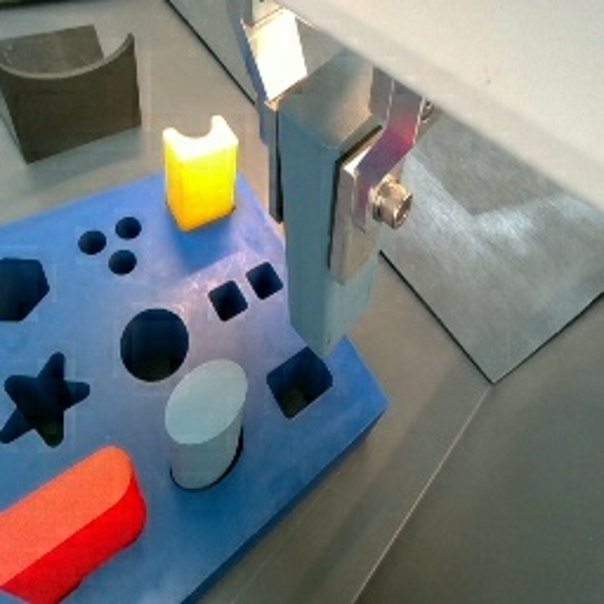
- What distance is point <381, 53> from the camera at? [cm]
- Roughly 7.6 cm.
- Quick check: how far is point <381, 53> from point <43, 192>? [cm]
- They're about 37.4 cm apart.
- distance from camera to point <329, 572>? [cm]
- Looks like 24.8 cm.
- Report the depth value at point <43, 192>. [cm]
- It's roughly 34.6 cm from the lens.
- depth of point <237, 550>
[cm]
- Around 20.2 cm.
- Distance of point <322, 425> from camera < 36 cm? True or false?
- true
